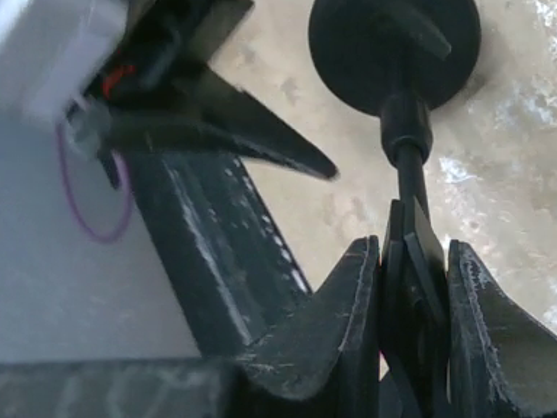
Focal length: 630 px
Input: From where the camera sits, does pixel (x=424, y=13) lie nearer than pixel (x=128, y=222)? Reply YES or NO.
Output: YES
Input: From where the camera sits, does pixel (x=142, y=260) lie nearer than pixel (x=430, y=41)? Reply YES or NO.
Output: NO
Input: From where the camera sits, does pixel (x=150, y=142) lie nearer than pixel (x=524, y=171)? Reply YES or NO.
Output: YES
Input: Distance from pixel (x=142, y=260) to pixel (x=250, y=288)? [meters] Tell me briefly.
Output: Estimated: 0.122 meters.
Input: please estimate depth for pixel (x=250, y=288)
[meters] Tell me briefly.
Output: 0.508 meters.
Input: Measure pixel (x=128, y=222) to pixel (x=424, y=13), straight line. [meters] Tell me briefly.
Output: Looks like 0.406 meters.
